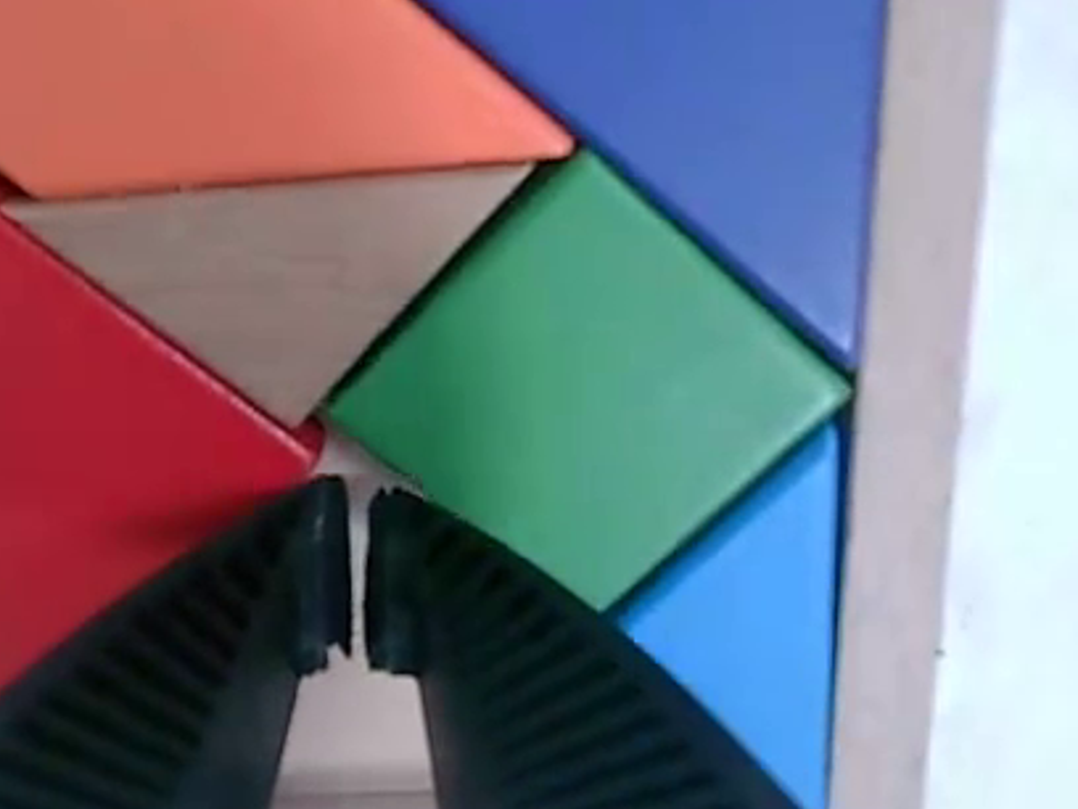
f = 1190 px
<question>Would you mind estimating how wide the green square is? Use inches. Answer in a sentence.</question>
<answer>The span of the green square from edge to edge is 1.4 inches.</answer>
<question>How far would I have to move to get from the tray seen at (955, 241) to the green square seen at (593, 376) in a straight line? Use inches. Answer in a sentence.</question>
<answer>The distance separating the tray and the green square is roughly 1.3 inches.</answer>
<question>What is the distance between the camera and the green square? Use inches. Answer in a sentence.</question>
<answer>Along the camera's viewing axis, the green square is 4.4 inches out.</answer>
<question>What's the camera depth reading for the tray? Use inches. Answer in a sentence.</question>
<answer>The range from the camera to the tray is 4.2 inches.</answer>
